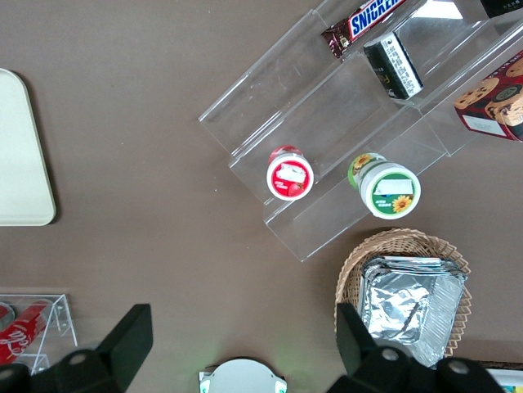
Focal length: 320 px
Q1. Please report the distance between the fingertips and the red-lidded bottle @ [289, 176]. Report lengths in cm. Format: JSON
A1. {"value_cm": 22.8}

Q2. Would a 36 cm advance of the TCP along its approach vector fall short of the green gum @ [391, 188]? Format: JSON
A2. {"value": false}

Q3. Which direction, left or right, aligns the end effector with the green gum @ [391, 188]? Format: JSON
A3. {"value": "right"}

